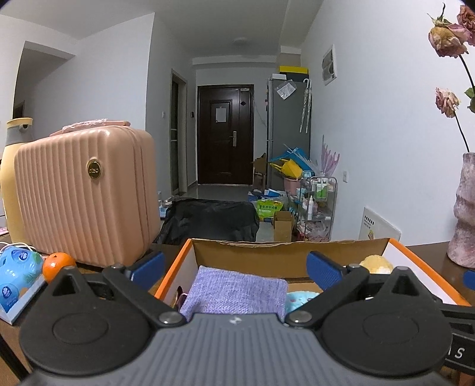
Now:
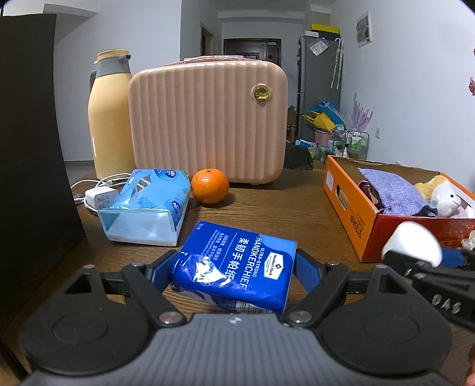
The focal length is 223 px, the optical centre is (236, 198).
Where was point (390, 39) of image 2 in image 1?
[354, 71]
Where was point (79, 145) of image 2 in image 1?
hidden
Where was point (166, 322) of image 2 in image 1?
on the gripper
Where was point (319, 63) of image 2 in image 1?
[287, 107]
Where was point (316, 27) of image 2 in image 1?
[284, 69]
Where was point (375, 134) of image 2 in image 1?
[342, 178]
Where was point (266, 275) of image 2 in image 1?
out of view
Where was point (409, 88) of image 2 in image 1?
[375, 122]
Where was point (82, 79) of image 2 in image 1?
[57, 124]
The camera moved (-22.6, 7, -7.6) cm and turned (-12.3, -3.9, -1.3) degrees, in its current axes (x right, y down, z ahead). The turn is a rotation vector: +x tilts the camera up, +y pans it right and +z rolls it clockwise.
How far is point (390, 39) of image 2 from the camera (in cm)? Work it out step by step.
In image 1: (354, 71)
Lens distortion: too large to triangulate
Depth by eye ≈ 105.2 cm
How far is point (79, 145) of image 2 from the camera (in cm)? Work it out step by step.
In image 1: hidden, so can't triangulate
Depth by eye ≈ 280.5 cm
